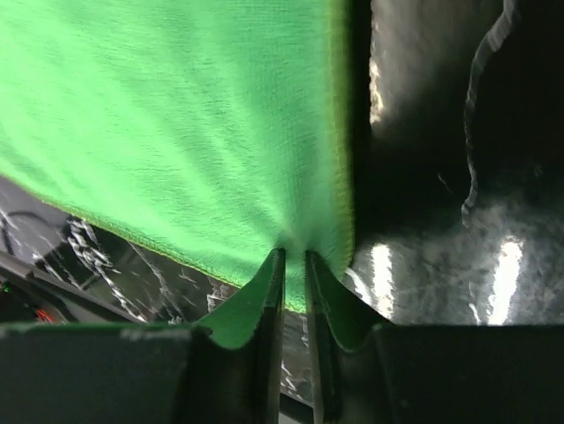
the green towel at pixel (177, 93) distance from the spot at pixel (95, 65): 39 millimeters
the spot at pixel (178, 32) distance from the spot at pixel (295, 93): 41 millimeters
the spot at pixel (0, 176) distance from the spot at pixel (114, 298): 128 millimeters
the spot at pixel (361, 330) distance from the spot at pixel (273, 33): 74 millimeters
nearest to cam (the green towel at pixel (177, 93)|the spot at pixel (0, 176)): the green towel at pixel (177, 93)
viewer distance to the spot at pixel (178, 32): 114 millimeters
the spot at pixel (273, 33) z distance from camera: 98 millimeters
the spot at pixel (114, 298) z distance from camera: 337 millimeters
